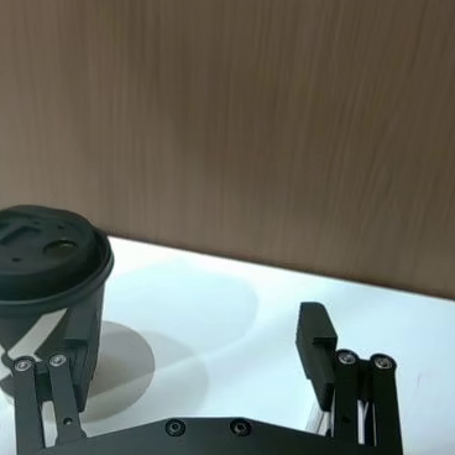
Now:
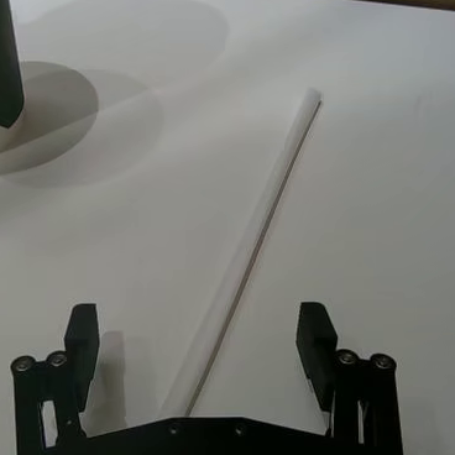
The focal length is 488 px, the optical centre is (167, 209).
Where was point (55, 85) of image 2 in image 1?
[118, 343]
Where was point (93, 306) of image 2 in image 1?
out of view
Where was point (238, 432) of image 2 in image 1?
on the gripper
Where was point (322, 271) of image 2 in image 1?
out of view
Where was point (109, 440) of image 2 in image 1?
on the gripper
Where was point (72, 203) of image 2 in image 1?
out of view
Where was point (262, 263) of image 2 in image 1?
out of view
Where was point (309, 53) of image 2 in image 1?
hidden
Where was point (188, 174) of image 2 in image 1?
hidden
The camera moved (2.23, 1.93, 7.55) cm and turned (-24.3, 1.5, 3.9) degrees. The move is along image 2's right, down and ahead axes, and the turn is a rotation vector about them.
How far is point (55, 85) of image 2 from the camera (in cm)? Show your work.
In image 1: (118, 343)
Lens distortion: small
Without the rotation = (118, 343) rotated by (24.3, -1.5, -3.9) degrees = (108, 136)
Shift in x = 108 - 55 = 53 px
Pixels from centre = 108 - 167 = -59 px
Depth = (focal length * move right - pixels from centre * move ahead) / shift = (488 * 2.23 - (-59) * 7.55) / 53 = (1088.24 - (-445.45)) / 53 = 1533.69 / 53 = 28.9 cm
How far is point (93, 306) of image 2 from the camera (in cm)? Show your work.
In image 1: out of view, so can't triangulate
Depth by eye ~ 17.0 cm
